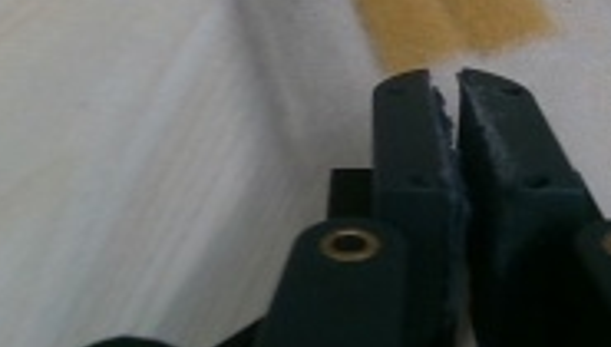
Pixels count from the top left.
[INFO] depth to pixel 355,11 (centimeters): 13.3
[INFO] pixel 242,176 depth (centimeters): 13.8
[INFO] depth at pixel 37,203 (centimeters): 13.9
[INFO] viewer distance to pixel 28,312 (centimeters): 13.3
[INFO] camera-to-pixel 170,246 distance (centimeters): 13.5
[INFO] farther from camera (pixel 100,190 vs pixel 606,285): pixel 100,190
